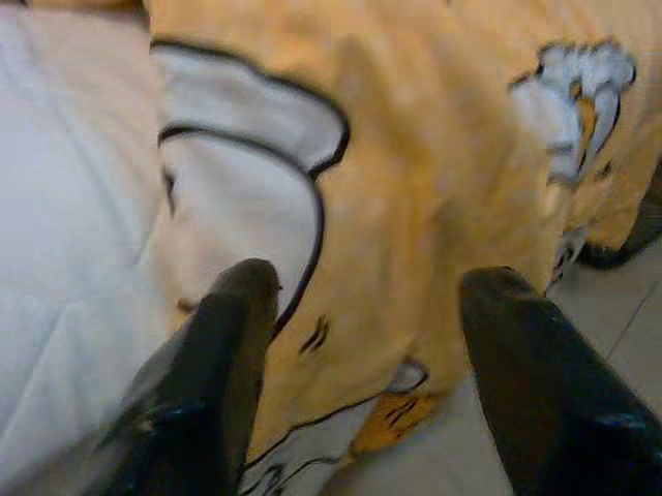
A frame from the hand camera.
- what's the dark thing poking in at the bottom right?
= one of the gripper's fingers
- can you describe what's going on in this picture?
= a gripper with two dark fingers is pointed at some yellow-orange fabric with cartoon drawings on it, which looks like bedding. there's plain white fabric on the left and a pale floor at the lower right. the image is a bit blurry and nothing is clearly held between the fingers.
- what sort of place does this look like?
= beside a bed, most likely a bedroom
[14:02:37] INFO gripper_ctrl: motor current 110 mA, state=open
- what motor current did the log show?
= the log showed a motor current of 110 mA.
- Looking at this photo, would you say pixel (273, 276) is nearer to the camera than the white duvet at (72, 206)?
= Yes.
